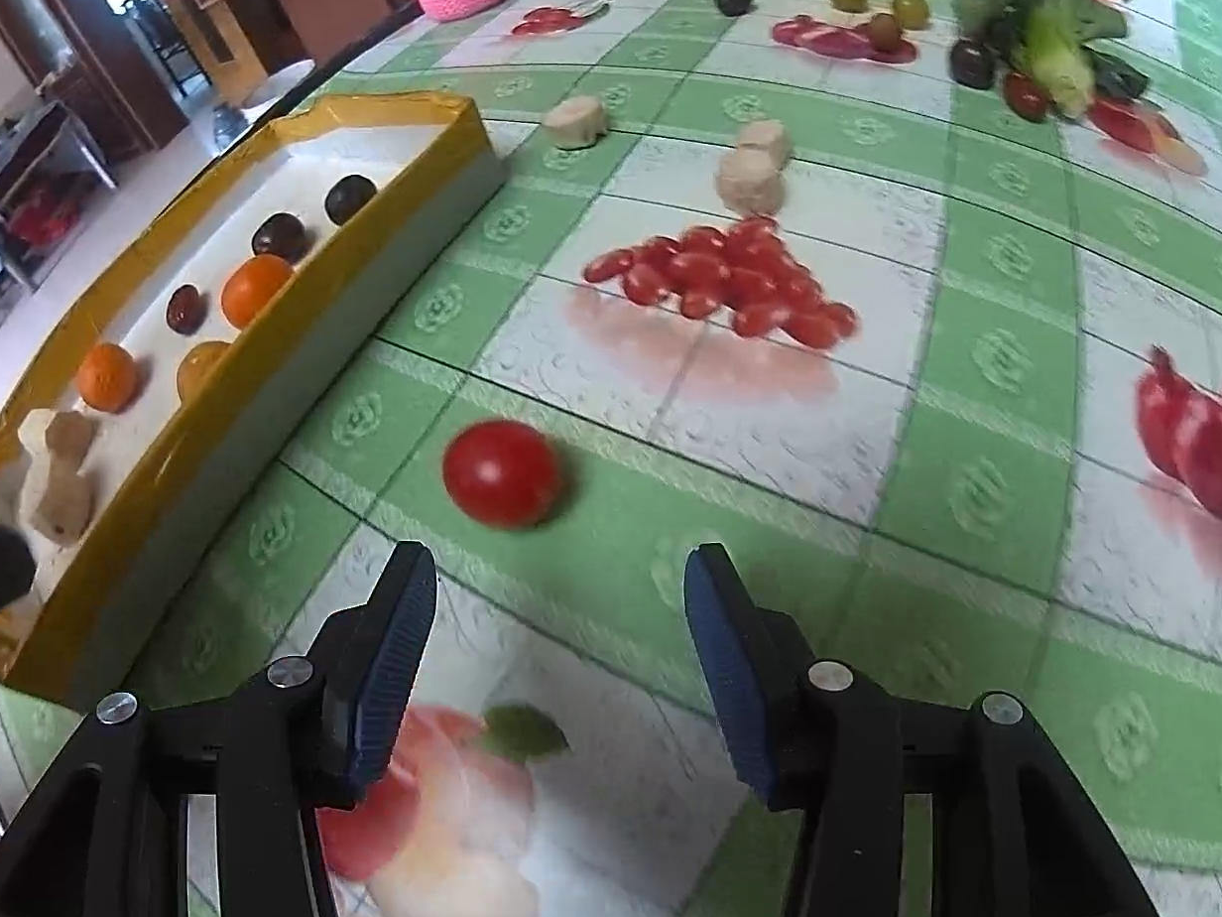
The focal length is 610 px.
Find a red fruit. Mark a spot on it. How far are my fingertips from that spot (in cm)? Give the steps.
Where the fingertips would meet: at (557, 566), depth ~ 12.9 cm
Red fruit: at (499, 468), depth ~ 15.3 cm
Forward = object depth - fingertip depth = 15.3 - 12.9 = 2.4 cm
Right of the fingertips ~ -1.5 cm
Down from the fingertips ~ -1.9 cm
Straight-line distance = sqrt(forward**2 + right**2 + down**2) = sqrt(2.4**2 + (-1.5)**2 + (-1.9)**2) = 3.4 cm
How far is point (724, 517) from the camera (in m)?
0.153
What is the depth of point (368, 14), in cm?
127.1
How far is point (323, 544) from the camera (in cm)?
18.0
